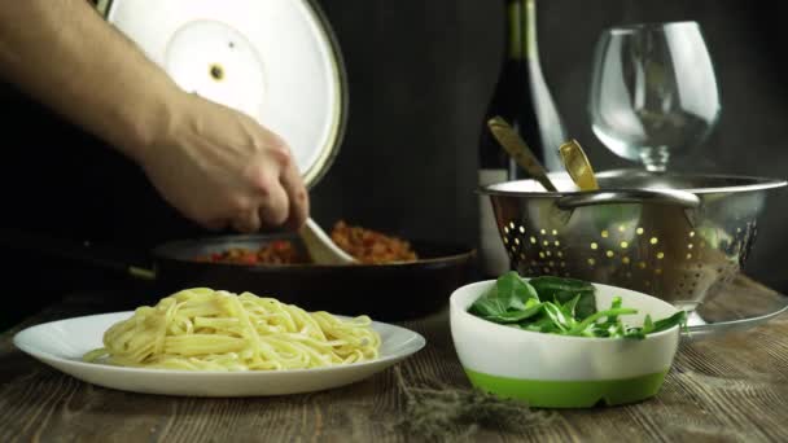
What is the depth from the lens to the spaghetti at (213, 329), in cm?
124.0
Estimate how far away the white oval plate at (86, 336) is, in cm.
118.3
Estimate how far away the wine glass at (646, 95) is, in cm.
150.6
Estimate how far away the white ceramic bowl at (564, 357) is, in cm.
116.2
